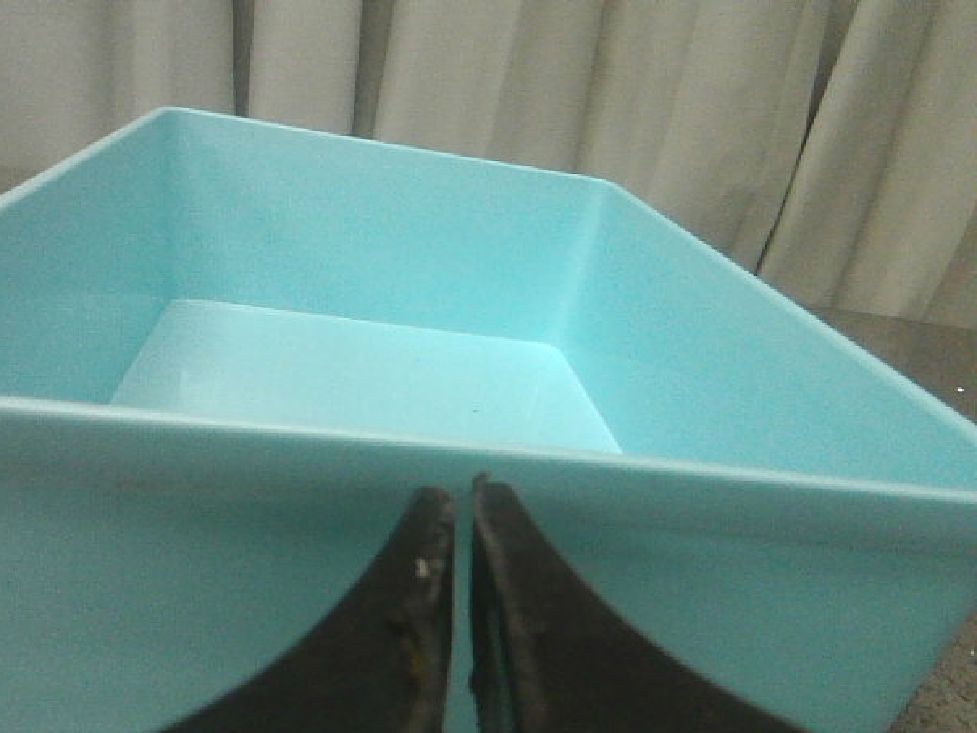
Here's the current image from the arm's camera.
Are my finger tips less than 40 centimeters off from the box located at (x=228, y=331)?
yes
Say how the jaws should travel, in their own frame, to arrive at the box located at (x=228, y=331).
left: 11.1 centimeters, down: 5.5 centimeters, forward: 27.8 centimeters
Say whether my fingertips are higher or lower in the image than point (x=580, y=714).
higher
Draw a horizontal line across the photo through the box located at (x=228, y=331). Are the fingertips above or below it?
below
